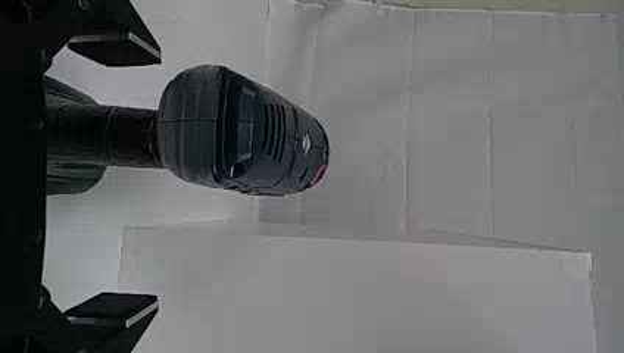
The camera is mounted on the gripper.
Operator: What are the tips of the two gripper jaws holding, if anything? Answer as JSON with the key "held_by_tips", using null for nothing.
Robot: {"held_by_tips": null}
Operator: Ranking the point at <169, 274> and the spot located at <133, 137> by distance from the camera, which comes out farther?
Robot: Comparing how far the point at <169, 274> and the spot located at <133, 137> are from the camera, the farther is the point at <169, 274>.
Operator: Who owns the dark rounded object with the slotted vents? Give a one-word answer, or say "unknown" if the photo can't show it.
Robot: Unknown
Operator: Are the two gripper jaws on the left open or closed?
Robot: Open, spread apart
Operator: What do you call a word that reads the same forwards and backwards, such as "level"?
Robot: It is called a palindrome.
